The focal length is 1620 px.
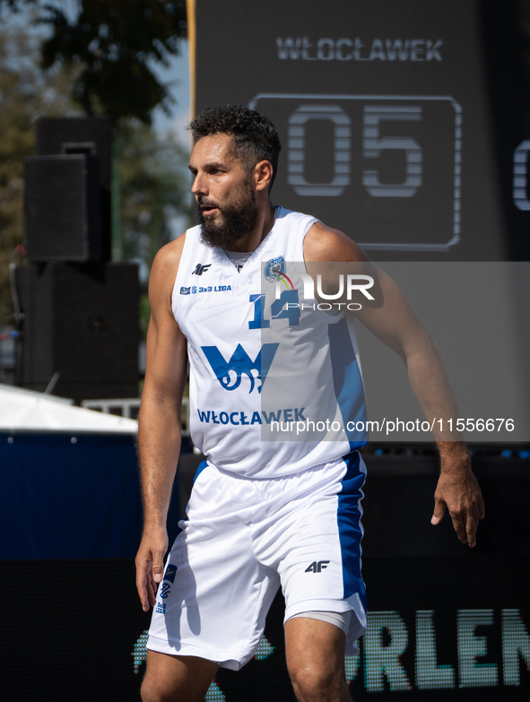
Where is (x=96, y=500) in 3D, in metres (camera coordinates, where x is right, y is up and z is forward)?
(-0.93, -0.82, 8.91)

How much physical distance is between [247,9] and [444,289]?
153 centimetres

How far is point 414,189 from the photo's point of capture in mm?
7332

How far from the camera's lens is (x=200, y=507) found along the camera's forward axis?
16.5ft

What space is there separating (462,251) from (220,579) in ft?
9.78

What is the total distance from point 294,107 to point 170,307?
7.38 ft

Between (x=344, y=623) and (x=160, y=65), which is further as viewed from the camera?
(x=160, y=65)

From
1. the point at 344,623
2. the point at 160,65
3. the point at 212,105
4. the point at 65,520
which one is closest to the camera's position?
the point at 344,623

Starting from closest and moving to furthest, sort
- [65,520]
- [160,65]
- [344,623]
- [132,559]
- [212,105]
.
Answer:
[344,623]
[132,559]
[212,105]
[65,520]
[160,65]

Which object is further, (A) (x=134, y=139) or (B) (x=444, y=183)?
(A) (x=134, y=139)

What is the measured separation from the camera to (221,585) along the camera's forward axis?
481cm

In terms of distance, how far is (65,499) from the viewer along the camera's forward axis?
8.77m

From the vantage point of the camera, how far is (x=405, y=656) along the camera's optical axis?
5.89m

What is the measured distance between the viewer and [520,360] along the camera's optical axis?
739 centimetres

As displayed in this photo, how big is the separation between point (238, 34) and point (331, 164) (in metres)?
0.71

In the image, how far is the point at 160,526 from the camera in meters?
5.00

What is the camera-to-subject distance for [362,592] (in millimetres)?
4609

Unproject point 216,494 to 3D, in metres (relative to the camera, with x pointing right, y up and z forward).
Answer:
(-0.15, -0.44, 4.98)

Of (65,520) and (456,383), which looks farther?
(65,520)

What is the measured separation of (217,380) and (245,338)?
0.56 ft

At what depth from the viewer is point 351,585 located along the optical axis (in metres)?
4.49

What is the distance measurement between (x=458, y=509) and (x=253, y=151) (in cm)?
129

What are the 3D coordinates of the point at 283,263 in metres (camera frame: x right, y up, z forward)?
(0.06, 0.28, 5.08)
